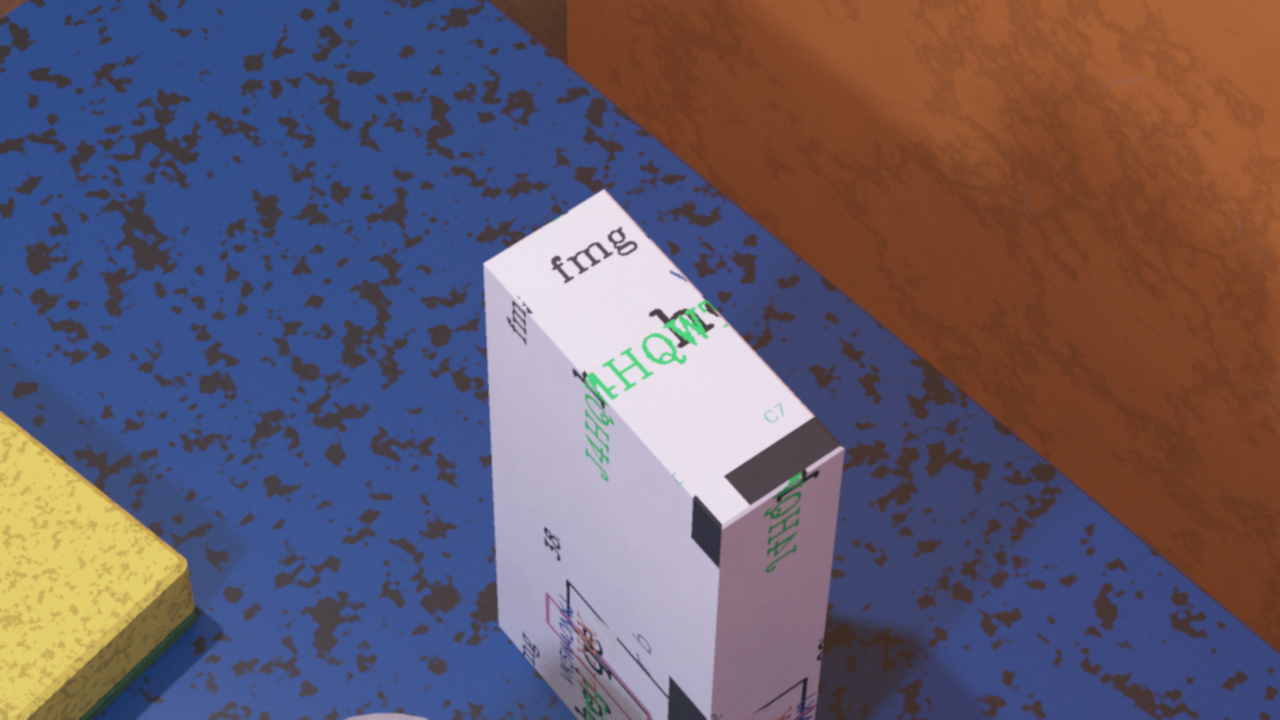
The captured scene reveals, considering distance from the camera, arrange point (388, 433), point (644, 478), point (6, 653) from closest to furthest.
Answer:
point (644, 478) < point (6, 653) < point (388, 433)

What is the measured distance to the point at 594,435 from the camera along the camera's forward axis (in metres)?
0.903

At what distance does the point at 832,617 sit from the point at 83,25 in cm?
31.4

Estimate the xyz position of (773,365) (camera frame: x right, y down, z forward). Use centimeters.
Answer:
(4.0, 0.2, 110.7)

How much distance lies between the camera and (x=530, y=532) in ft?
3.236

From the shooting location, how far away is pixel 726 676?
3.052 ft

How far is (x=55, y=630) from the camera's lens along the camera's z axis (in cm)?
101.8

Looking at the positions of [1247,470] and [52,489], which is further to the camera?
[1247,470]

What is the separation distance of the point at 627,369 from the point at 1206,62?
0.346 meters

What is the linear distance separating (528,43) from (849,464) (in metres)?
0.183

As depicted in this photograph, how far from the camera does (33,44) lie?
46.03 inches

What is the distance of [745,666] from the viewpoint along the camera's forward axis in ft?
3.063

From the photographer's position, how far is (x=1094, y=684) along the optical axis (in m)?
1.050

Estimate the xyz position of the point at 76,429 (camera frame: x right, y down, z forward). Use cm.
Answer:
(-16.6, 2.0, 109.2)

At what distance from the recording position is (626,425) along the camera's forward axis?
0.880 metres

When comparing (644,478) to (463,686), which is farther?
(463,686)

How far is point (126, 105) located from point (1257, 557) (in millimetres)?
447
